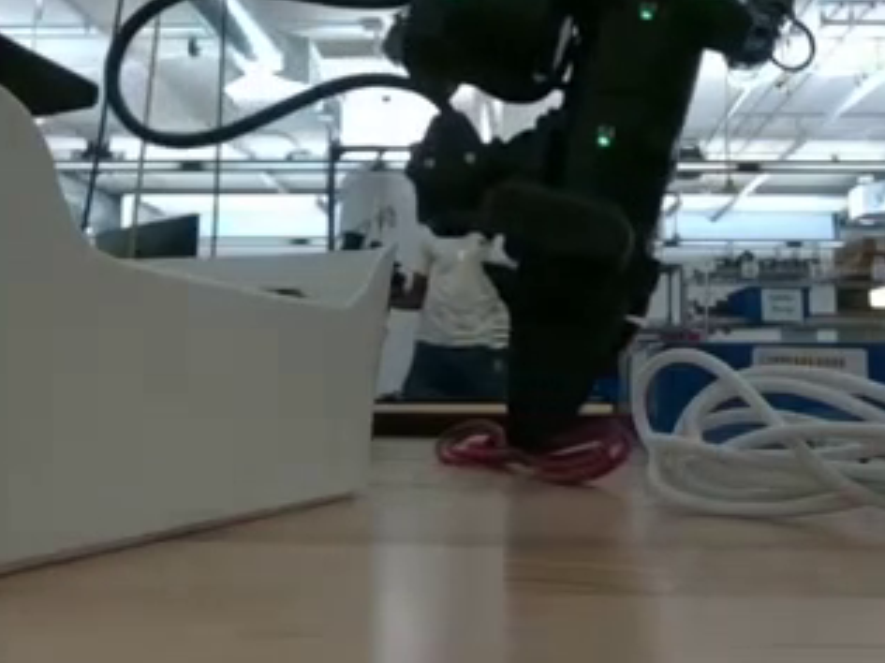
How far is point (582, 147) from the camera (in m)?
0.395
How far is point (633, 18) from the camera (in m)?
0.398
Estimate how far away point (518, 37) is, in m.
0.405
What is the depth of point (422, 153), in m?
0.395
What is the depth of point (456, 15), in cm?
40.8
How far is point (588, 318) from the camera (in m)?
0.366
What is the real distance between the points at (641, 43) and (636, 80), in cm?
1.6
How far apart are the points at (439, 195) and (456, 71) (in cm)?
6.3
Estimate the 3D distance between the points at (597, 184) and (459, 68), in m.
0.090
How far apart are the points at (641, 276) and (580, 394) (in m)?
0.072
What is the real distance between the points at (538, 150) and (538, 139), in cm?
0.6
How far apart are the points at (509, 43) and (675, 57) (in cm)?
7.3
